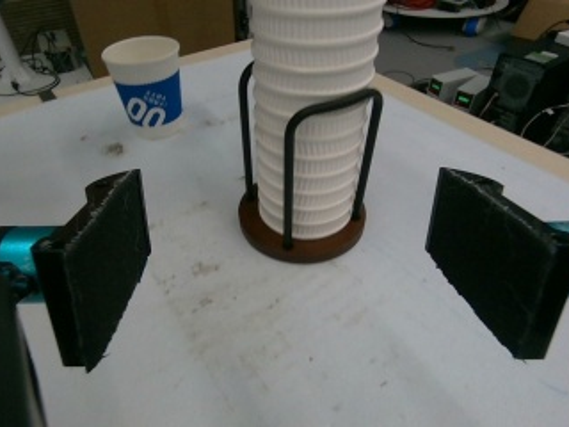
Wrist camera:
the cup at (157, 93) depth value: 40 centimetres.
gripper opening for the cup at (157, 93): 6 centimetres.
